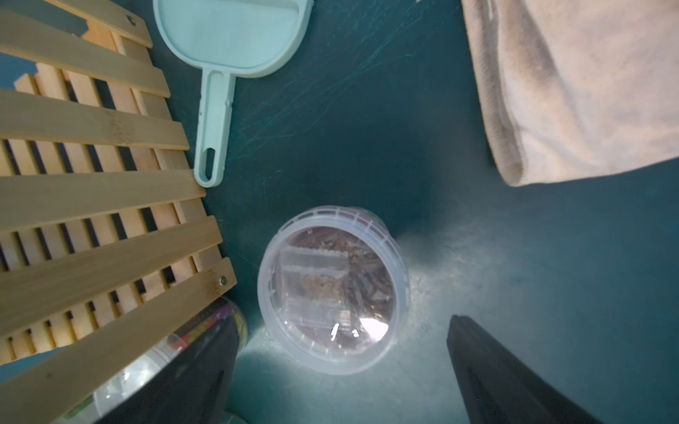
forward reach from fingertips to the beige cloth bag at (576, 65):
7.5 centimeters
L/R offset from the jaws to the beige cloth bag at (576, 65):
12.0 centimeters right
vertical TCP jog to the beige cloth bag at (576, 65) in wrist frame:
9.1 centimeters up
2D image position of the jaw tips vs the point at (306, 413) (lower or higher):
higher
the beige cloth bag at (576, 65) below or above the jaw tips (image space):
above
